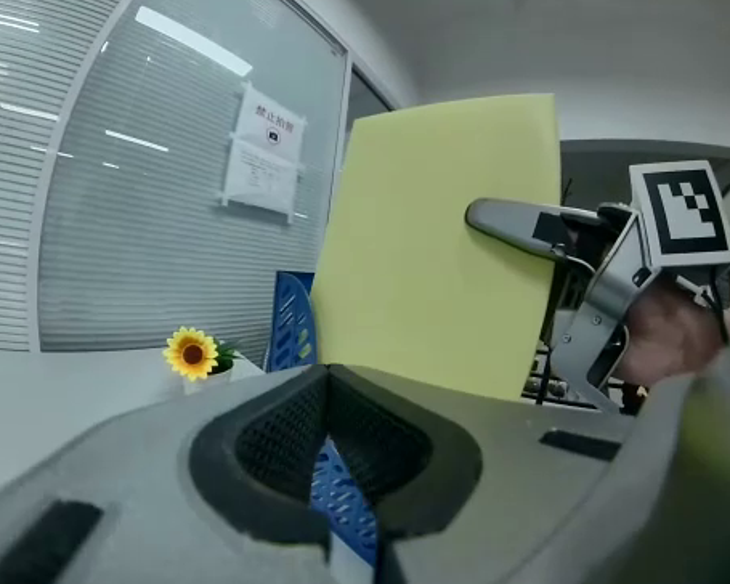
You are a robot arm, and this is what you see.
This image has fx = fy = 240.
### I want the one farther from the camera, point (246,77) or the file holder at (292,321).
point (246,77)

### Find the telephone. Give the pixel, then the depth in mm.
No telephone in view, so I can't say.

### Would the folder at (443,249) be more than 120 millimeters from the camera in this shot?
yes

